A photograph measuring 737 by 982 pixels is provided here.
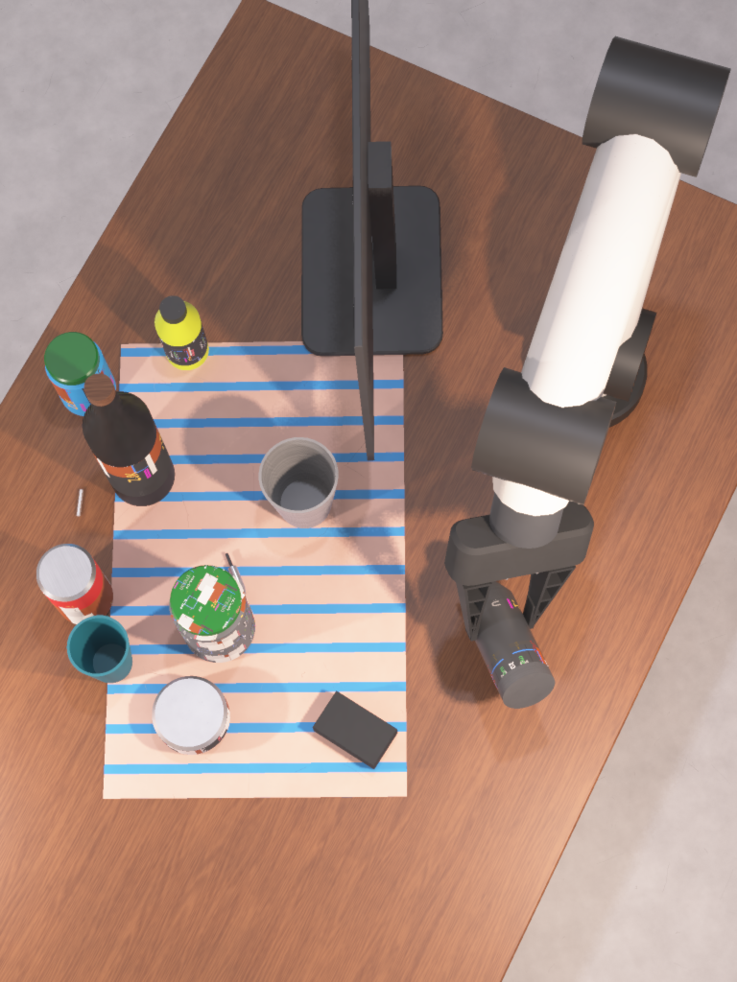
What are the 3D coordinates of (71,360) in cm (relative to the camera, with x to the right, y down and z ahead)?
(-33.8, -14.9, 210.5)

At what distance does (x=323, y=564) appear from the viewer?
2142mm

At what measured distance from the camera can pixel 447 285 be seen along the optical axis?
2.242m

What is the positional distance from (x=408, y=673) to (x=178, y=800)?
0.295 m

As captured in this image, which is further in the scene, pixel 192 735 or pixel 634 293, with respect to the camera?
pixel 192 735

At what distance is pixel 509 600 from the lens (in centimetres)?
199.5

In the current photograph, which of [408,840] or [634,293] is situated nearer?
[634,293]

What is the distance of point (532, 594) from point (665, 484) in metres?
0.274

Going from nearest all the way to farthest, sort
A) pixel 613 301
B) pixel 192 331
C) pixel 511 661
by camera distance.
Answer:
pixel 613 301, pixel 511 661, pixel 192 331

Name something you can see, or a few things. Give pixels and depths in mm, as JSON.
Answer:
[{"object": "can", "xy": [74, 582], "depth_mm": 2019}, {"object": "jar", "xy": [212, 613], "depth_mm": 1983}]

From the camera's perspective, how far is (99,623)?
80.95 inches

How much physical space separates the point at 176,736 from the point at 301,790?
153mm

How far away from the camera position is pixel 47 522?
7.122 ft

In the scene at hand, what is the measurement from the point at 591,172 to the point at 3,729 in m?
0.918

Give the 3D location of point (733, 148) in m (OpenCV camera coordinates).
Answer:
(0.587, -0.552, 2.970)

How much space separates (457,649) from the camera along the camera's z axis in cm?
210.9

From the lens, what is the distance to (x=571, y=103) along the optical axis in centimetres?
300.4

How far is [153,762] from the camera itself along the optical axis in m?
2.080
